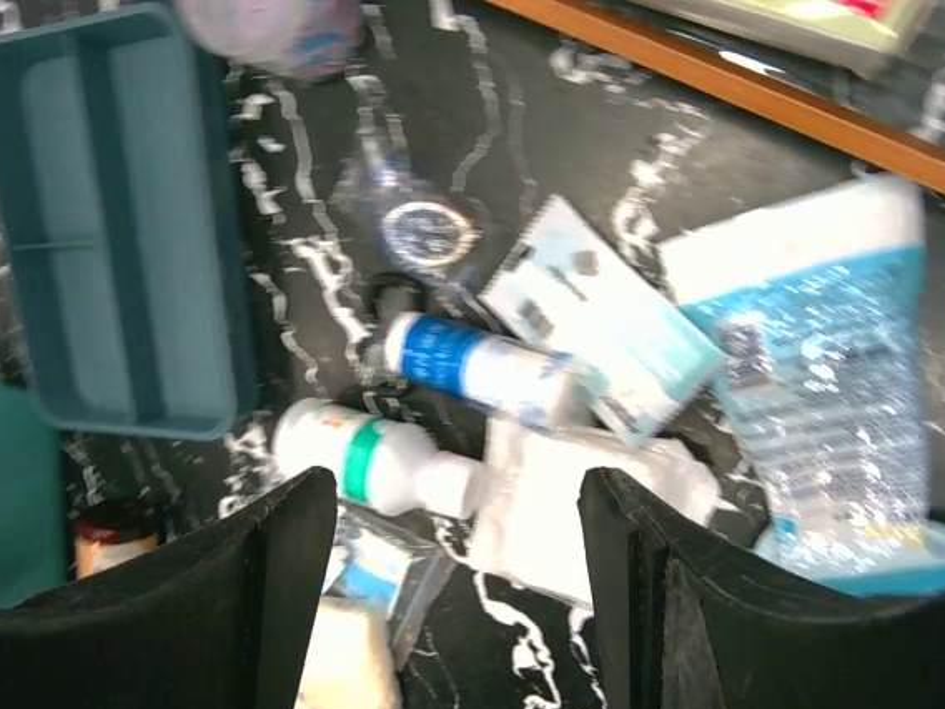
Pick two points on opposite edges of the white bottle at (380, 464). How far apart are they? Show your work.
Real size ≈ 10.5 cm
Edge pixels: (273, 436), (481, 491)
Size in pixels = √((481 - 273)² + (491 - 436)²) = 215 px
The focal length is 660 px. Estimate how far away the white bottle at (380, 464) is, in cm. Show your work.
Distance from the camera = focal length · real size / size in pixels = 660 · 10.5 / 215 = 32.2 cm
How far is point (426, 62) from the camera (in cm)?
29.3
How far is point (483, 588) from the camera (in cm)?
34.7
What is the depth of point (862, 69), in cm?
21.1
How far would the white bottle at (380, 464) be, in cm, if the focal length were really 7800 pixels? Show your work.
Distance from the camera = focal length · real size / size in pixels = 7800 · 10.5 / 215 = 380.9 cm
